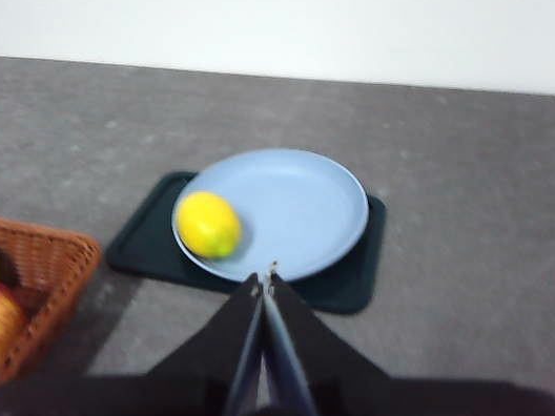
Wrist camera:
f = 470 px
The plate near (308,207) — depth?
It's about 512 millimetres away.
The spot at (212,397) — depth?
It's about 64 millimetres away.
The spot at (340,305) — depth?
It's about 420 millimetres away.
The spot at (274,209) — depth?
It's about 516 millimetres away.
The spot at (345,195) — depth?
It's about 508 millimetres away.
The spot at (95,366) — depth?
It's about 392 millimetres away.
